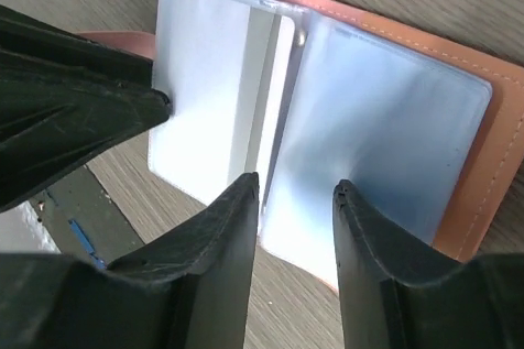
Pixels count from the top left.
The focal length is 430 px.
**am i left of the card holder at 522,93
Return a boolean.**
true

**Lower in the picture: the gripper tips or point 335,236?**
point 335,236

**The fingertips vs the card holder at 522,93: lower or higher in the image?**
lower

